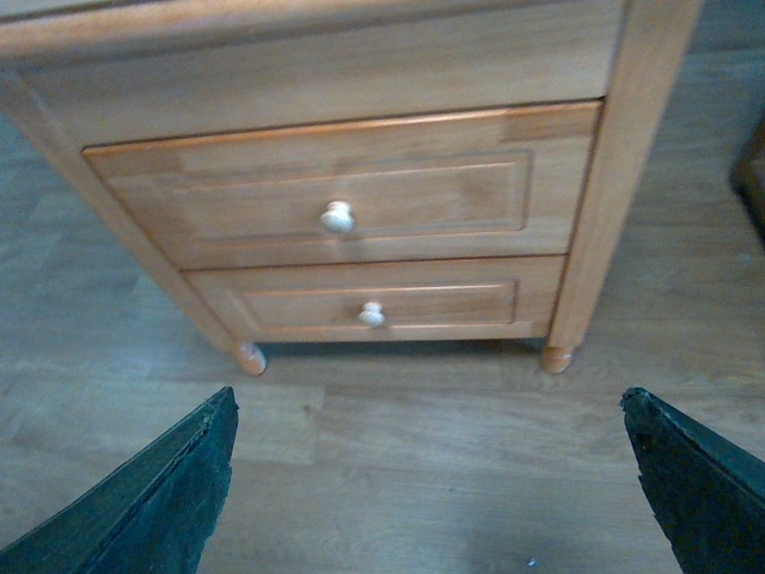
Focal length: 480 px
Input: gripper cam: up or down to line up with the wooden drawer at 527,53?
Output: Up.
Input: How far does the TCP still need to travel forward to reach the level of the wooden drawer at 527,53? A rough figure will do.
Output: 23 cm.
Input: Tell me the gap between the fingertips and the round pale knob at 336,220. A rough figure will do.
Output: 28 cm.
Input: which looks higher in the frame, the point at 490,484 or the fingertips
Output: The fingertips.
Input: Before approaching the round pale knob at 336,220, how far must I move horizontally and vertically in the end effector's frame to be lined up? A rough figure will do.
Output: 5 cm to the left, 7 cm down.
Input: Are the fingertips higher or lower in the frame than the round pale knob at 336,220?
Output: Lower.
